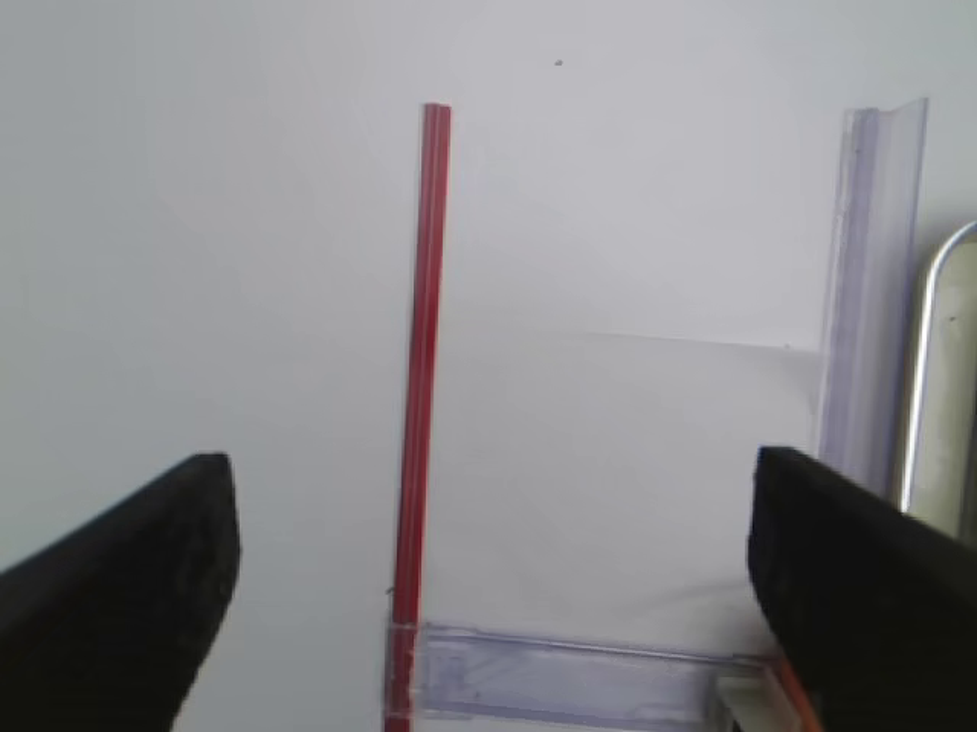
<question>lateral offset of the tray at (x=936, y=380) from the end effector's fingertips. Use inches.</question>
<answer>right: 6.8 in</answer>
<question>What's the lateral misalignment of the red strip at (x=426, y=380) relative to the jaws? Use inches.</question>
<answer>left: 1.0 in</answer>
<question>Along the approach axis, how far is the red strip at (x=426, y=380) ahead of the jaws? Use inches.</question>
<answer>6.8 in</answer>
